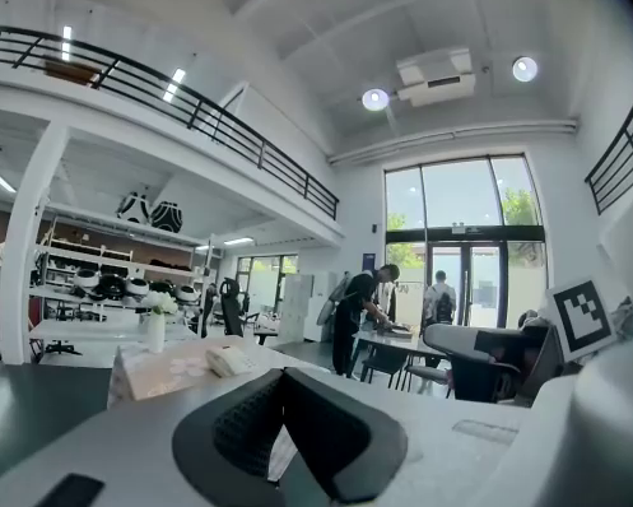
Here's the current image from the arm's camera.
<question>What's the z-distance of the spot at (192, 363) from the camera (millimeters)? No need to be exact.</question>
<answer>589</answer>
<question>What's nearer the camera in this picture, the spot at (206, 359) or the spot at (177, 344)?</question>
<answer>spot at (206, 359)</answer>
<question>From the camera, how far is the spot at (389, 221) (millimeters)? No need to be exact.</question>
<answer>4546</answer>
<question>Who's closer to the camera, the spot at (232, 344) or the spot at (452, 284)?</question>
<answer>spot at (232, 344)</answer>
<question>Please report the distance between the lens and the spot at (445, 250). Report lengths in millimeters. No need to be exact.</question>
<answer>3891</answer>
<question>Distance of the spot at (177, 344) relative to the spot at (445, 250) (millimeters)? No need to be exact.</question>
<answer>4701</answer>
